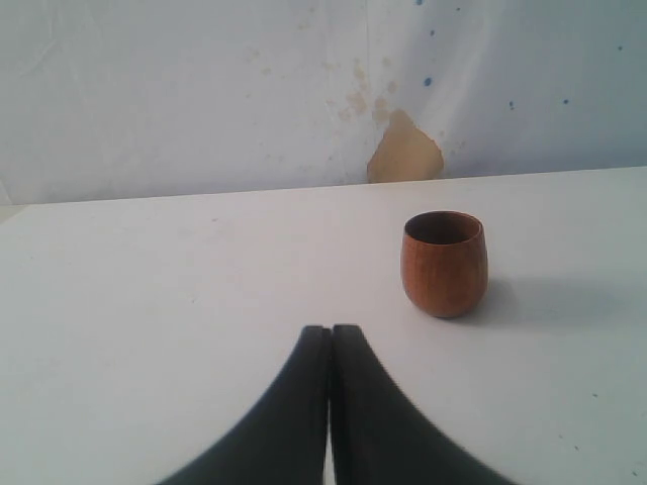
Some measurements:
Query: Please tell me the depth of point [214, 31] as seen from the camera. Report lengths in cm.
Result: 68.6
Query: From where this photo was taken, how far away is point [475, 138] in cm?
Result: 73.4
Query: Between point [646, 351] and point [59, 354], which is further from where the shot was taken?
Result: point [59, 354]
